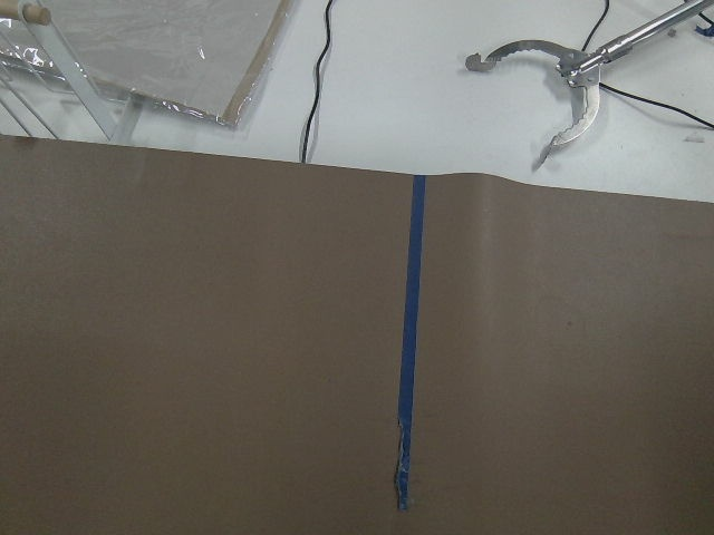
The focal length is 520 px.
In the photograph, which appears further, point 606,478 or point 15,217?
point 15,217

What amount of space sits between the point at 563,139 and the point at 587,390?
0.299m

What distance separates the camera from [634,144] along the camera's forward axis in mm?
574

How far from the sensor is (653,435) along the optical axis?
0.370 m

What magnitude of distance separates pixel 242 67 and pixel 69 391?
39.1cm

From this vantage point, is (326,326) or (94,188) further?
(94,188)

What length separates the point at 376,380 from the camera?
38.0 centimetres

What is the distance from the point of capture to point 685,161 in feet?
1.862

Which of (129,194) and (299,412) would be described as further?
(129,194)

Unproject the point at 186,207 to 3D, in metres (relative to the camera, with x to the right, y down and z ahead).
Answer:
(-0.140, -0.051, 0.425)

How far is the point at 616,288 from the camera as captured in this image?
0.407 meters

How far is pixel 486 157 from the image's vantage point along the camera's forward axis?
1.853 ft

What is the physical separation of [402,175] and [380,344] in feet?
0.477

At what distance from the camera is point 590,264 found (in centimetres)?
41.3

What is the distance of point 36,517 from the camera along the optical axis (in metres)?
0.346

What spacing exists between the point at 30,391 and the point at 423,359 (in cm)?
28.6

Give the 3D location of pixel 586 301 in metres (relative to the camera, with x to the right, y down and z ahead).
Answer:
(0.178, 0.024, 0.403)
